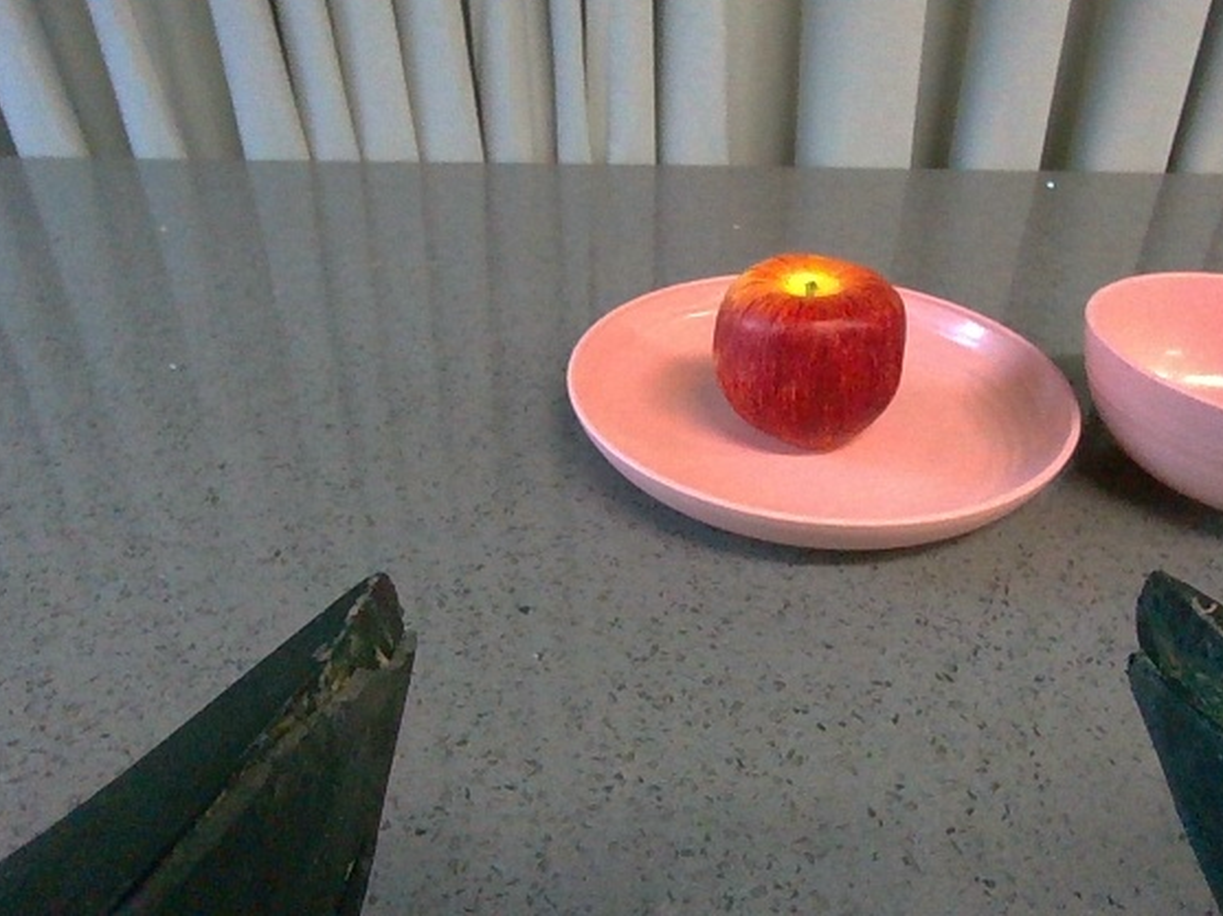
[INFO] width (the apple) (cm): 6.8
[INFO] further back: the plate seen at (980, 422) or the apple: plate
